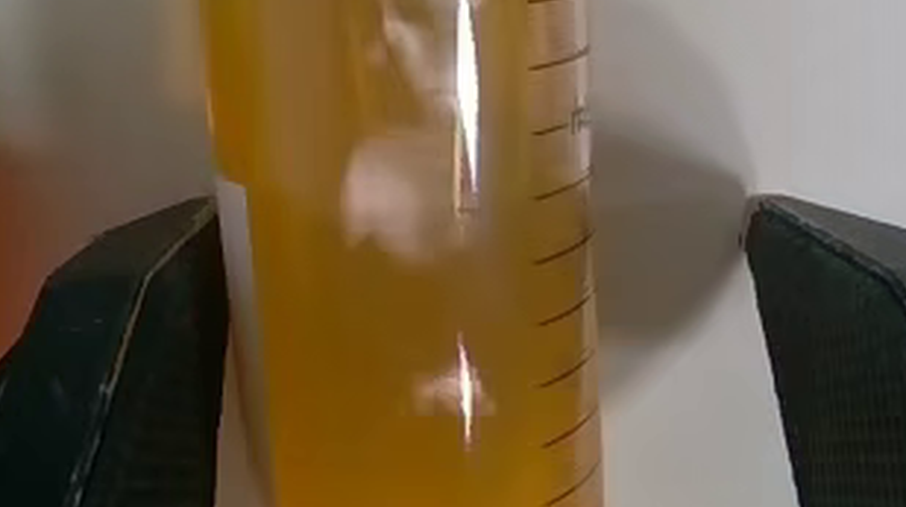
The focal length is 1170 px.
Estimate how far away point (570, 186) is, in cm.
8.9
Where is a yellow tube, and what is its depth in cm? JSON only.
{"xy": [397, 63], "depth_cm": 8.0}
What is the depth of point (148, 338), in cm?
8.2
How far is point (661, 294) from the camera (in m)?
0.104
